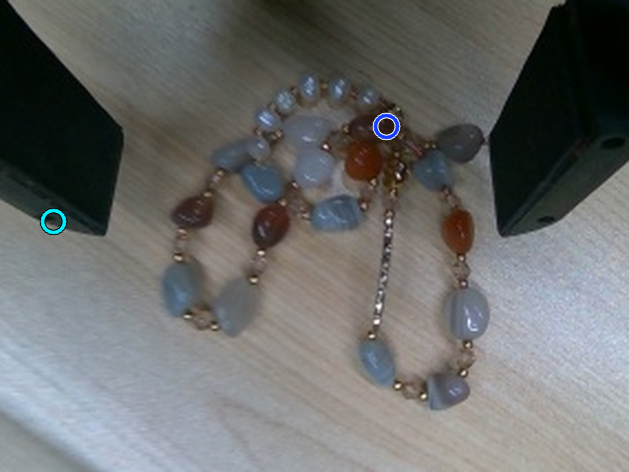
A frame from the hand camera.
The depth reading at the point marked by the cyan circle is 84 mm.
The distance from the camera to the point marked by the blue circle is 108 mm.
